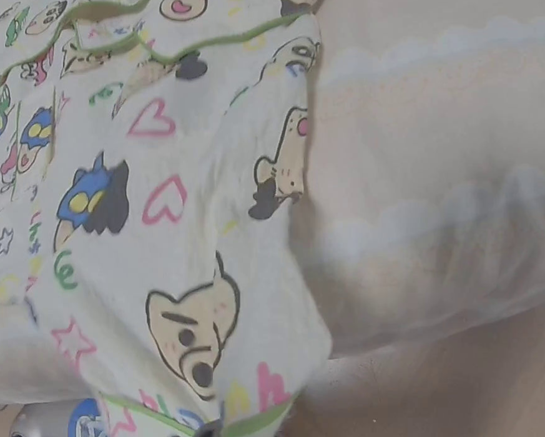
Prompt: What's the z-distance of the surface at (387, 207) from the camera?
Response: 0.127 m or so.

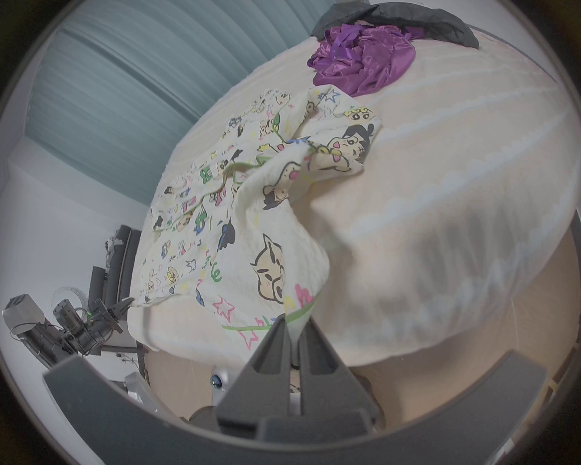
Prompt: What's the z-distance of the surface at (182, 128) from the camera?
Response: 1.171 m or so.

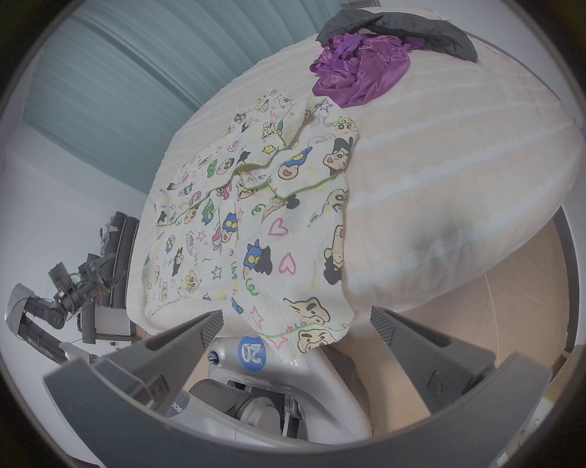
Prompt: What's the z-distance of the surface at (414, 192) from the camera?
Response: 0.136 m or so.

